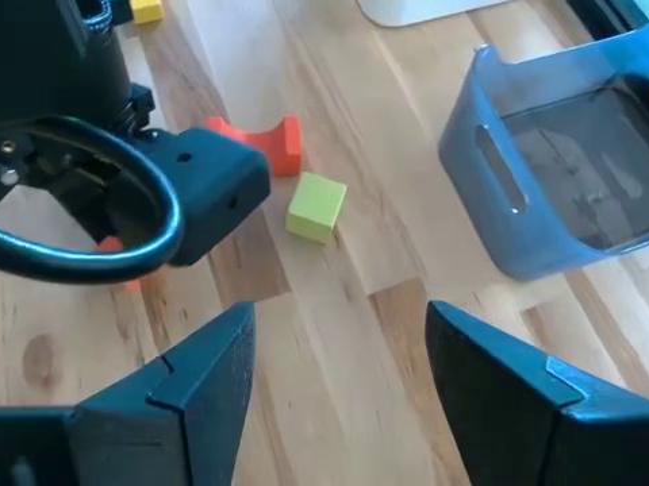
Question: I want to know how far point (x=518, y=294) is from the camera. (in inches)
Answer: 11.7

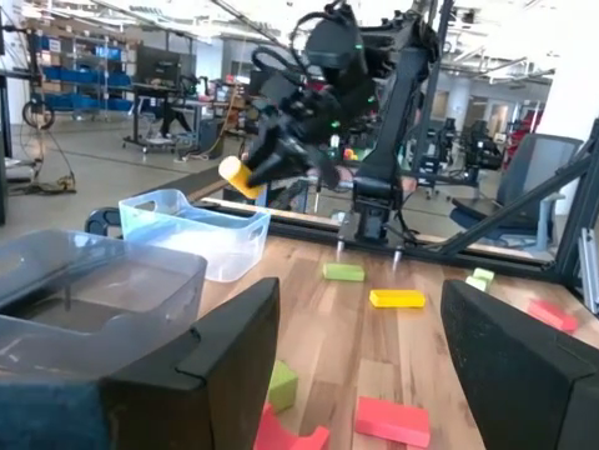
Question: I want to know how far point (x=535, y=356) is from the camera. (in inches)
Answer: 2.6

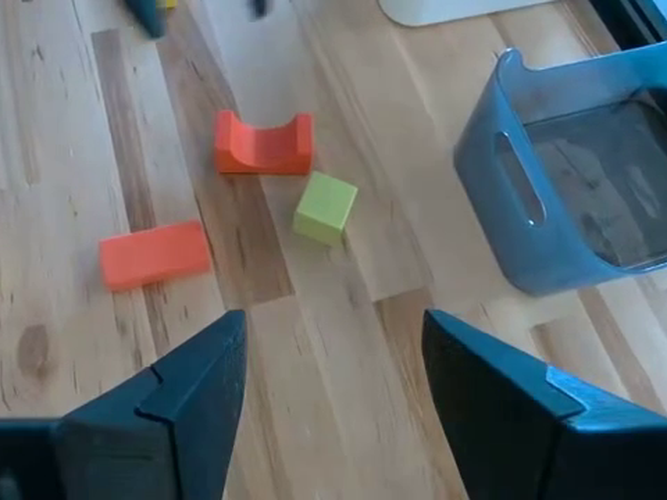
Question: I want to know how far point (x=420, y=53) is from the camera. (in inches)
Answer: 14.1

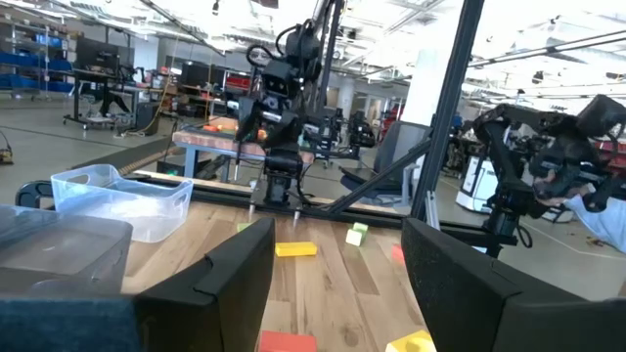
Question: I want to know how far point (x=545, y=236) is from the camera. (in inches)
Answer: 156.9

